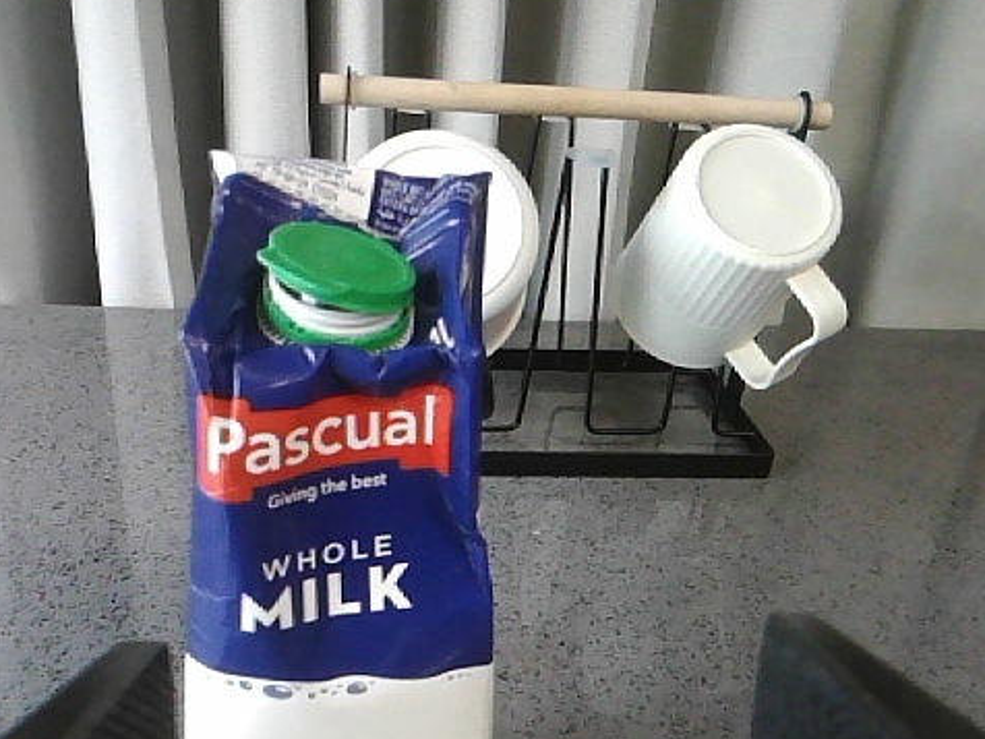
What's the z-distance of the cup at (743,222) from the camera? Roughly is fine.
The camera is 43 cm from the cup at (743,222).
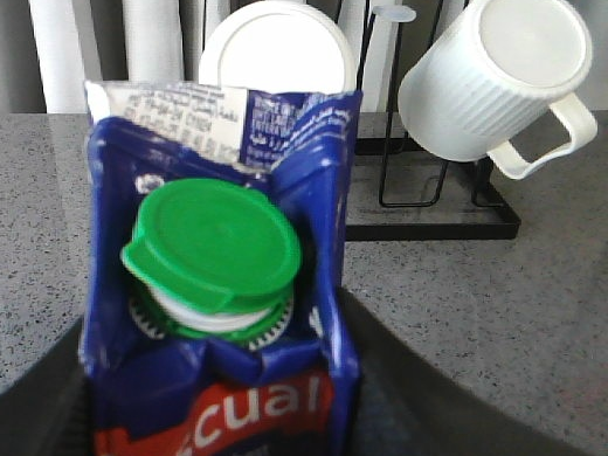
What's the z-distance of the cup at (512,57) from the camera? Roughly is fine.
The camera is 31 cm from the cup at (512,57).
